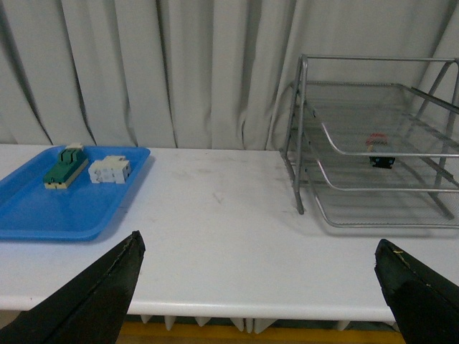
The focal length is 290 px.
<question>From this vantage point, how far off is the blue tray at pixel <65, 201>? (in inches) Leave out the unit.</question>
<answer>21.9</answer>
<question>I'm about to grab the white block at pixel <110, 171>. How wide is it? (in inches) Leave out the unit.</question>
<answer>3.3</answer>
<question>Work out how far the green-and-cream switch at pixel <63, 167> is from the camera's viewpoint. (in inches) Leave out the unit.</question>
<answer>23.9</answer>
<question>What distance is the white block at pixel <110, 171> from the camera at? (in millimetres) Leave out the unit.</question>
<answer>593</answer>
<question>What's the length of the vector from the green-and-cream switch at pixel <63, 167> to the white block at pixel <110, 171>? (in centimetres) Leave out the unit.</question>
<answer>10.8</answer>
